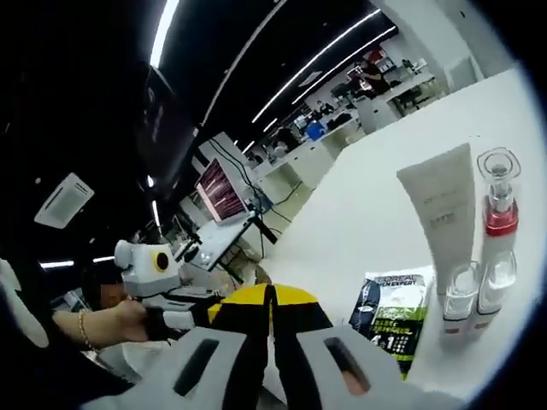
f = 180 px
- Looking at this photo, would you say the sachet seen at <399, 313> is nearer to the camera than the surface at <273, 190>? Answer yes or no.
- yes
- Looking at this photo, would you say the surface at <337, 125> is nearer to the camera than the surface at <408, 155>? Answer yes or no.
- no
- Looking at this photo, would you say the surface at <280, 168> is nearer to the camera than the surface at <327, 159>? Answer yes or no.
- no
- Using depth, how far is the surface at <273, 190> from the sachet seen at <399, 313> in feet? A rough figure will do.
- The real-world distance between the surface at <273, 190> and the sachet seen at <399, 313> is approximately 12 ft.
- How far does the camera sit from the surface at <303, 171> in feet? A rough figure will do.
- Along the camera's viewing axis, the surface at <303, 171> is 10 ft out.
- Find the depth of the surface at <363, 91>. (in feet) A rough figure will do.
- The camera's distance to the surface at <363, 91> comes out to 11 ft.
